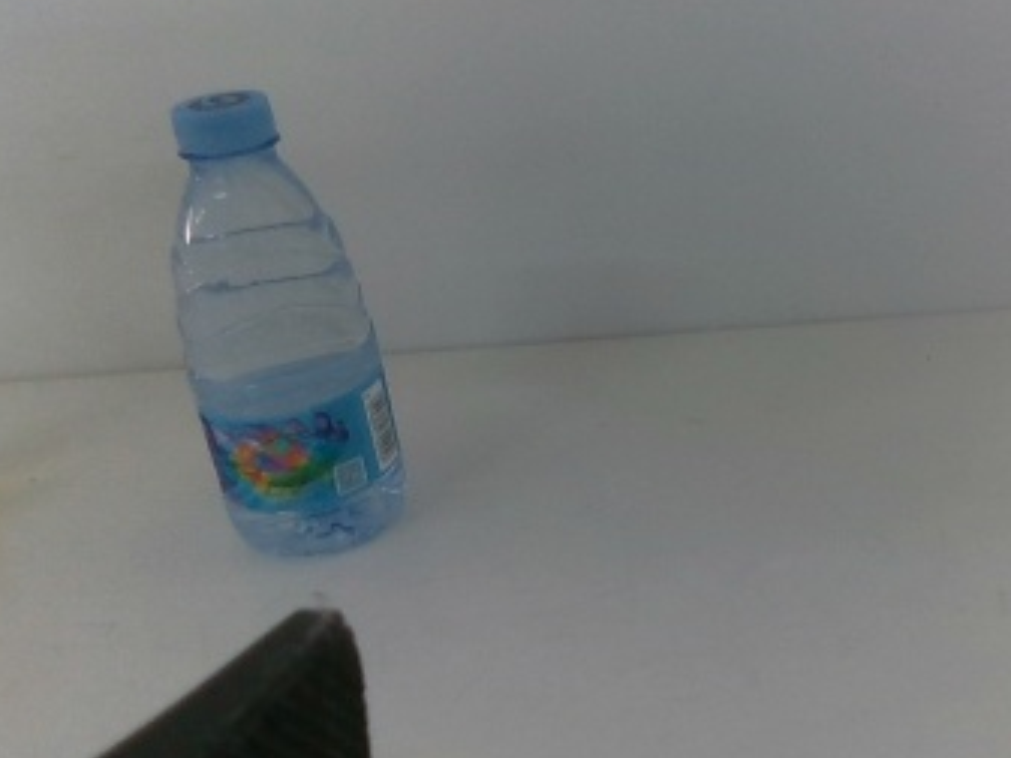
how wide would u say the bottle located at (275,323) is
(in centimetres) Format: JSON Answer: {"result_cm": 6.3}
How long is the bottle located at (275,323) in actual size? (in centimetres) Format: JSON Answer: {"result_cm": 16.8}
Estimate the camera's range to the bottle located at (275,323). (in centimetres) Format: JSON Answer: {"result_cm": 47.5}
